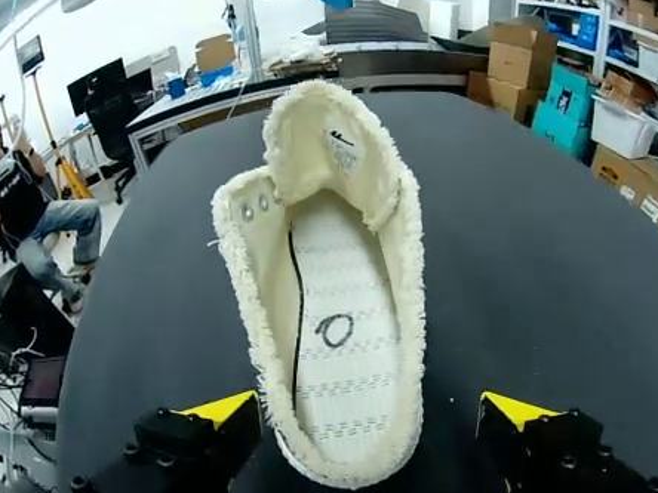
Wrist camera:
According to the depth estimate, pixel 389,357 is 15cm from the camera.
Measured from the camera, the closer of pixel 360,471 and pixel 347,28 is pixel 360,471.
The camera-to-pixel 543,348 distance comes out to 16cm.
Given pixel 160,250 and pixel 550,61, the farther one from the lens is pixel 550,61.
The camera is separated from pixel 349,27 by 210cm.
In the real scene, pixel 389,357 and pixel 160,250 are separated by 25cm, point to point.
